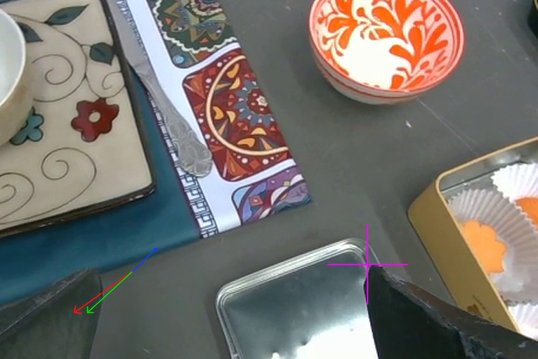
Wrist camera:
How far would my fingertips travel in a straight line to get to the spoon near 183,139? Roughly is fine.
9 inches
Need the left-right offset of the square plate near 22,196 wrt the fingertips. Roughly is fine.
6 inches left
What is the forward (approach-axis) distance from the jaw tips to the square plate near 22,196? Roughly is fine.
6 inches
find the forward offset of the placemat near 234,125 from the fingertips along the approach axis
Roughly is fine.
8 inches
